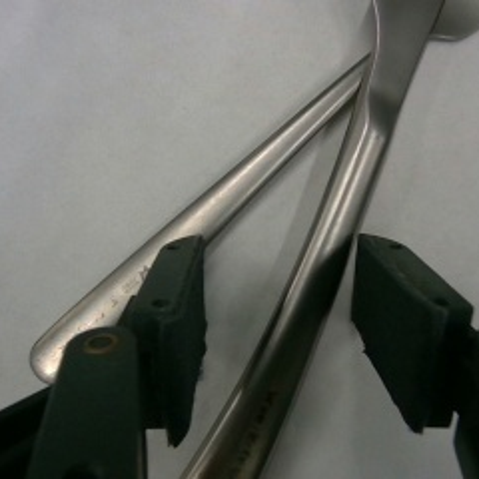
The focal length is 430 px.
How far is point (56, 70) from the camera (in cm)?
11.4
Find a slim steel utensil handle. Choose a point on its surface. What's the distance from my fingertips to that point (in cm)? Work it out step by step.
Where the fingertips would meet: pixel (282, 268), depth ≈ 11.4 cm
Slim steel utensil handle: pixel (212, 212), depth ≈ 11.1 cm
Ahead = object depth − fingertip depth = 11.1 − 11.4 = -0.3 cm
Right of the fingertips ≈ -1.8 cm
Down from the fingertips ≈ -1.4 cm
Straight-line distance = √(ahead² + right² + down²) = √((-0.3)² + (-1.8)² + (-1.4)²) = 2.3 cm
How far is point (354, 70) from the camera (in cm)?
11.3
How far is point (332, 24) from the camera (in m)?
0.116
